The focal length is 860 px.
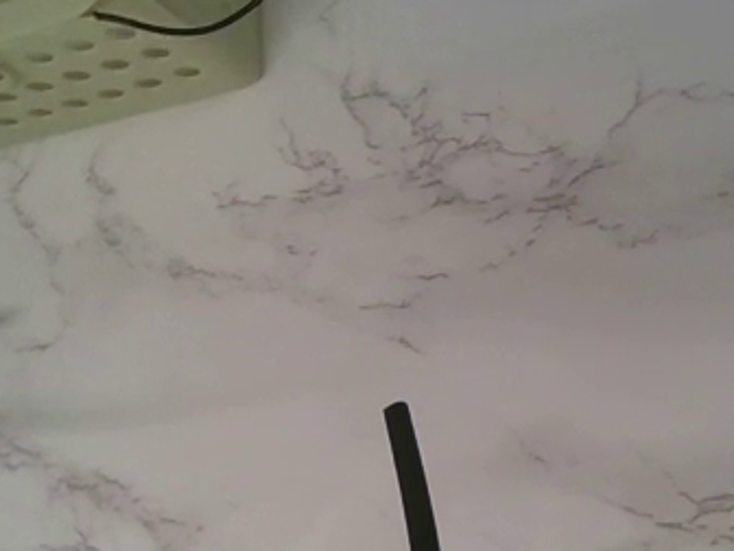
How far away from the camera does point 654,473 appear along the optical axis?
0.22 m

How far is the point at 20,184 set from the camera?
33.1 cm

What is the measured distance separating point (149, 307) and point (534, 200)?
135mm

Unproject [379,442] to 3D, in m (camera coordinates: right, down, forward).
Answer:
(0.004, 0.049, 0.252)

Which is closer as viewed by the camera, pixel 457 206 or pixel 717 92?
pixel 717 92

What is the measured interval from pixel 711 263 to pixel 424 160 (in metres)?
0.09

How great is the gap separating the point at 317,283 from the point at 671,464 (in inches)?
4.67

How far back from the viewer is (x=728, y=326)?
219 mm

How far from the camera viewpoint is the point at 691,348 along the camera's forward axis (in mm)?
222

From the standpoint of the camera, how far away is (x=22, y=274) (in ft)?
1.06

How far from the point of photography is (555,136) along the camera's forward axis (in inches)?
9.80

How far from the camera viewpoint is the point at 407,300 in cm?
25.8

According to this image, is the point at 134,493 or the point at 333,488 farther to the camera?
the point at 134,493

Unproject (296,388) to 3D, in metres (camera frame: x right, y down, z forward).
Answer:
(-0.022, 0.035, 0.268)

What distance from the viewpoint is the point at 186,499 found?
0.909 feet

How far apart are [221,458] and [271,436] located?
1.9 centimetres

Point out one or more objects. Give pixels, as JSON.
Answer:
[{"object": "black cable", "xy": [411, 510]}]

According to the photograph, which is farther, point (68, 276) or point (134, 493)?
point (68, 276)
